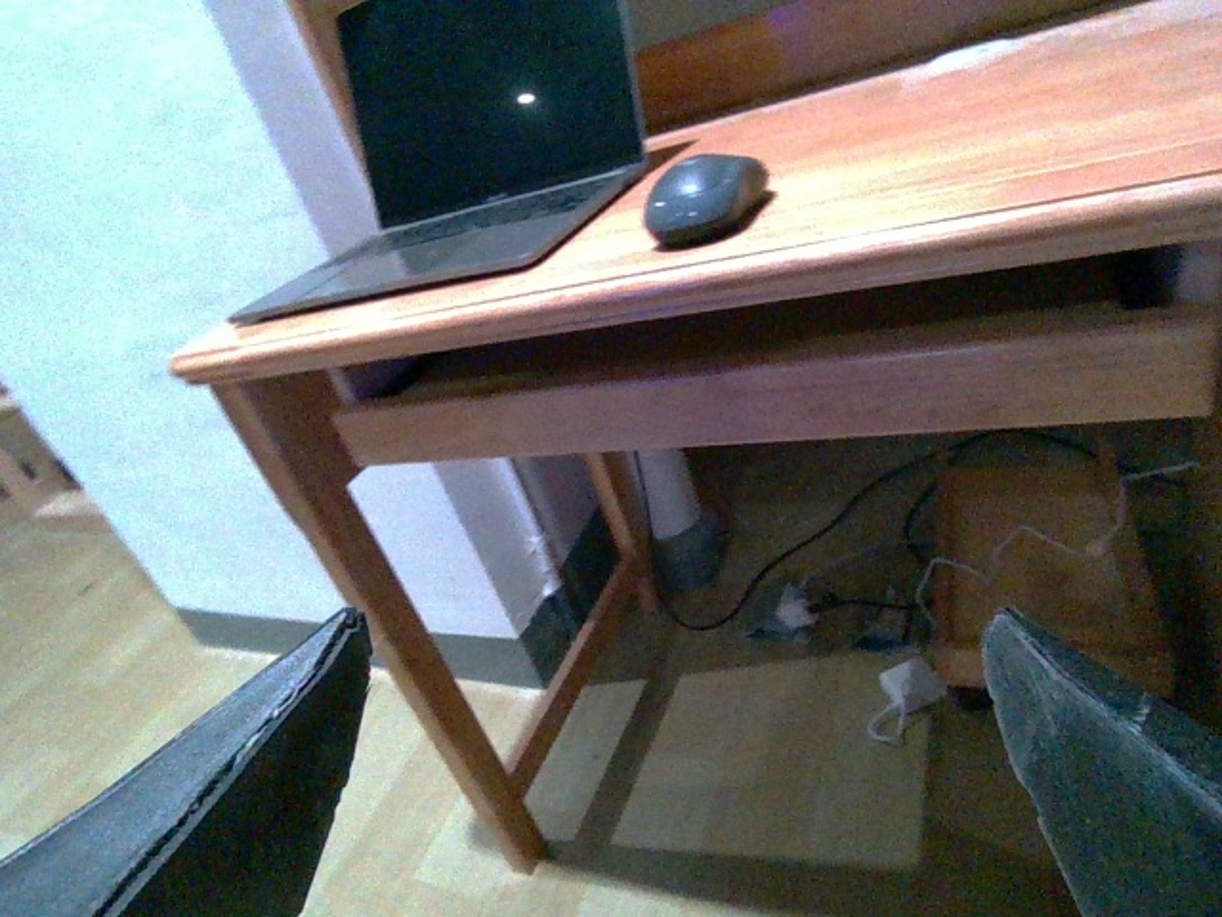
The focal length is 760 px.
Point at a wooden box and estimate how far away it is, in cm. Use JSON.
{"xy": [1041, 554], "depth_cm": 99.3}
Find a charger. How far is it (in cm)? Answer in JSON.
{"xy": [902, 684], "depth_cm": 100.6}
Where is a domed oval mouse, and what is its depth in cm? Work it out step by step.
Location: (705, 197)
Opposite edges: (645, 227), (765, 167)
Span in the image = sqrt((765 - 645)^2 + (227 - 167)^2) = 134 px
True span ≈ 7.4 cm
Distance from the camera = focal length * true span / span in the image = 760 * 7.4 / 134 = 42.0 cm
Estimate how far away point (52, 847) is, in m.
0.061
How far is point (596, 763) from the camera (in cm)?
108.6
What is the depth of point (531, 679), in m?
1.236
